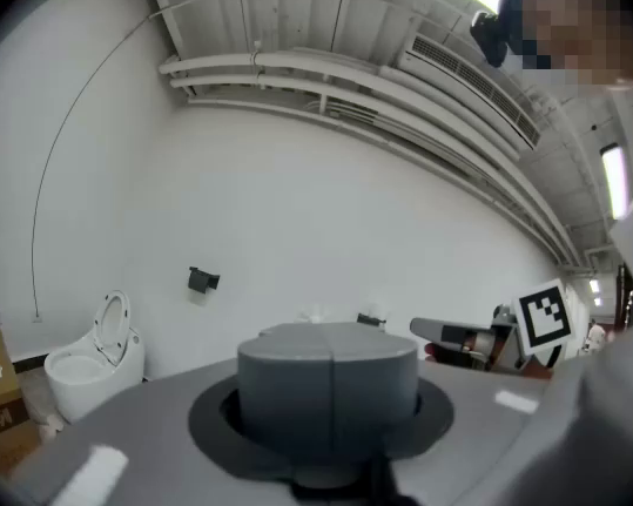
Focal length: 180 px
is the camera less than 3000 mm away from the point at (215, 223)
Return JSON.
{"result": true}
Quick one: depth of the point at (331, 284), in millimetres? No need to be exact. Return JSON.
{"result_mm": 1158}
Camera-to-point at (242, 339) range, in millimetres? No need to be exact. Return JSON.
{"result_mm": 1033}
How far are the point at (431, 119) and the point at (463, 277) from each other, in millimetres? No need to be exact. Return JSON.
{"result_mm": 1329}
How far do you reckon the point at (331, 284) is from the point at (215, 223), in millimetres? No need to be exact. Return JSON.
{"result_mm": 905}
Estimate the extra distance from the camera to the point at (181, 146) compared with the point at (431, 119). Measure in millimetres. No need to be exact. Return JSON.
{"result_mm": 165}
